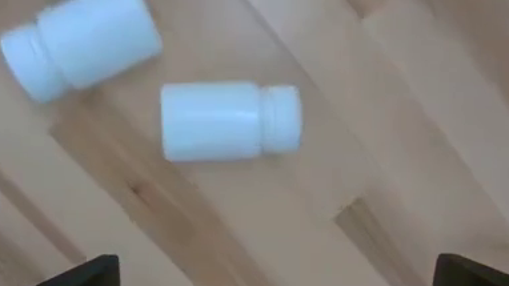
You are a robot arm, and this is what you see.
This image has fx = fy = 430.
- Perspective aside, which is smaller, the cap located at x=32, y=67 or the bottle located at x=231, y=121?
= cap
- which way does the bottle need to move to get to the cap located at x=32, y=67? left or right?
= left
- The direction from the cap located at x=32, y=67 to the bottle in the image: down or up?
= down
